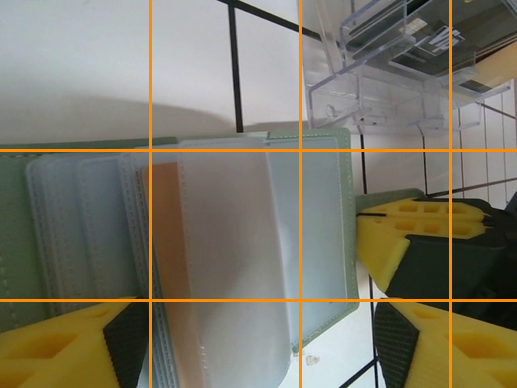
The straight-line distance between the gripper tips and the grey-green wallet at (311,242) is 68 mm.
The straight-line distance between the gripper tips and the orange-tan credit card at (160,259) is 33 mm.
